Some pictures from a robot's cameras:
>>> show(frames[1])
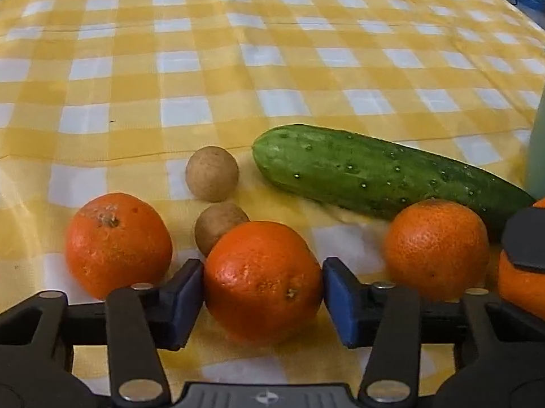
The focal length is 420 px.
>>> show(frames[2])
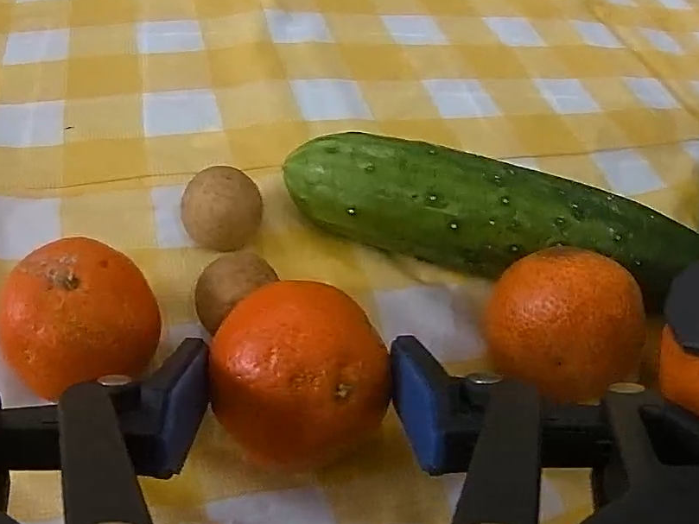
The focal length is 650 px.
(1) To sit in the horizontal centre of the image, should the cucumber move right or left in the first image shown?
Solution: left
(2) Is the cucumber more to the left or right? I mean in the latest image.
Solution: right
